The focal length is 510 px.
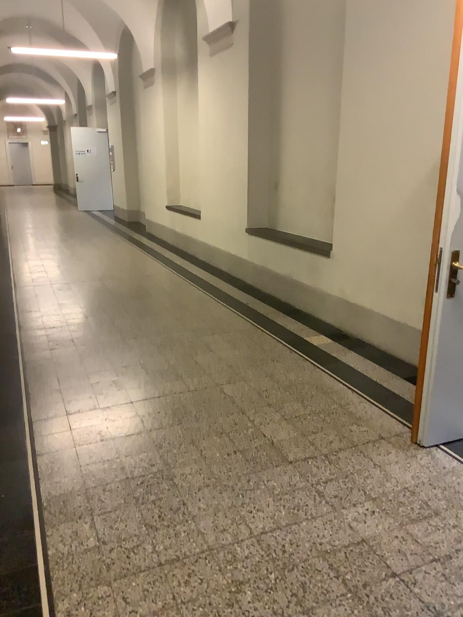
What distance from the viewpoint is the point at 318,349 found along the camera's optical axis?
13.8 feet

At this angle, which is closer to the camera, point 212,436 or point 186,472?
point 186,472

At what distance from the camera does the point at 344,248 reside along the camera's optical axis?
456 cm

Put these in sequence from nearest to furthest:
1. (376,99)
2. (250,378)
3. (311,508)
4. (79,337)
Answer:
(311,508) < (250,378) < (376,99) < (79,337)

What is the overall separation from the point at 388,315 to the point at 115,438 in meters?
2.39

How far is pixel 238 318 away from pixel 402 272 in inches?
66.7

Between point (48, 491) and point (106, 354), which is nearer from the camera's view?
point (48, 491)

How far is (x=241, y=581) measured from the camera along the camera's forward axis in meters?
1.89

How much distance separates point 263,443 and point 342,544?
807 mm

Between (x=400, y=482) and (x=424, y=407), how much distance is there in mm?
439

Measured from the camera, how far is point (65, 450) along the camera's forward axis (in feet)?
8.92

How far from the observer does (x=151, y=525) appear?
2.18 meters

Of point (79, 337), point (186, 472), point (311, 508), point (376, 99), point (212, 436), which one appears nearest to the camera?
point (311, 508)

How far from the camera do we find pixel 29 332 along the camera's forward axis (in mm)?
4531

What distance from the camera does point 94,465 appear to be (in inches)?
102

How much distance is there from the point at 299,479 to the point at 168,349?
1920mm

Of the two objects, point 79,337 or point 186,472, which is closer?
point 186,472

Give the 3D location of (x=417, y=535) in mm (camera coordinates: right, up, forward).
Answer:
(777, -971, 2129)

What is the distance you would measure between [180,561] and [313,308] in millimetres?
3310

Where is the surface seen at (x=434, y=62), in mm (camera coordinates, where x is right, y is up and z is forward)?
(1326, 1558, 3334)

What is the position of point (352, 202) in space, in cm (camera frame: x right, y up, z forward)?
(103, 85, 436)

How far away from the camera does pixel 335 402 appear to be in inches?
129

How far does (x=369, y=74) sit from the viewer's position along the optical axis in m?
3.98
